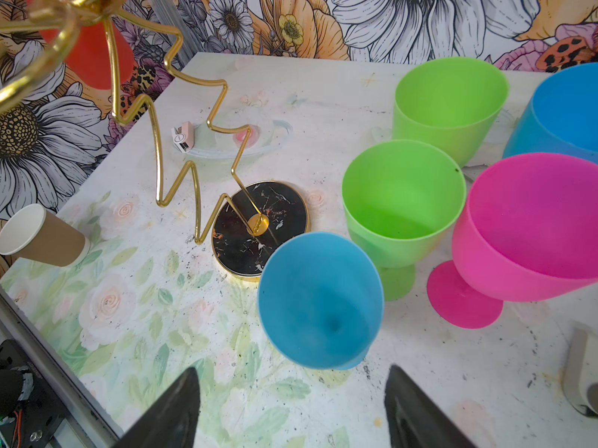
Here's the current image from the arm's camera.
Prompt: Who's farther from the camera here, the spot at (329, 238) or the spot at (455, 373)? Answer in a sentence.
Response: Seen from the camera, of the spot at (329, 238) and the spot at (455, 373) the further one is the spot at (455, 373).

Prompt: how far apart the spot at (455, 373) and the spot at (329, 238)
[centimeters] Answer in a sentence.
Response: The distance from the spot at (455, 373) to the spot at (329, 238) is 21.0 cm.

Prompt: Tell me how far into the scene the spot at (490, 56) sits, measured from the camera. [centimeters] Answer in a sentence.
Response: The spot at (490, 56) has a depth from the camera of 45.2 cm.

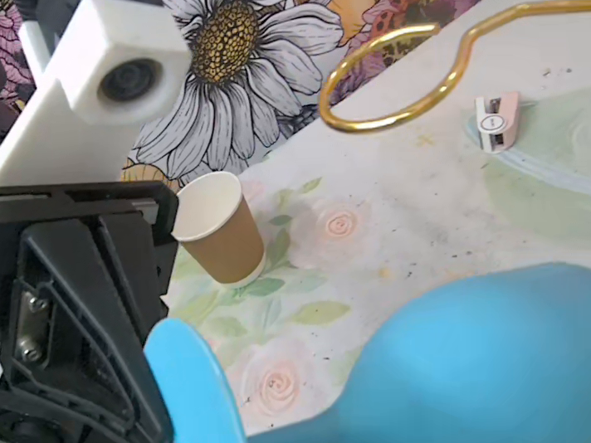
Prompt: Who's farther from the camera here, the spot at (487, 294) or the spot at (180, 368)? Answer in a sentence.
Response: Seen from the camera, of the spot at (487, 294) and the spot at (180, 368) the further one is the spot at (487, 294).

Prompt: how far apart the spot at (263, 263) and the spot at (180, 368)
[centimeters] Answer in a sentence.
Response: The distance from the spot at (263, 263) to the spot at (180, 368) is 44.6 cm.

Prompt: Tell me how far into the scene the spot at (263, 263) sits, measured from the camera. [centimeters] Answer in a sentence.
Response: The spot at (263, 263) has a depth from the camera of 59.7 cm.

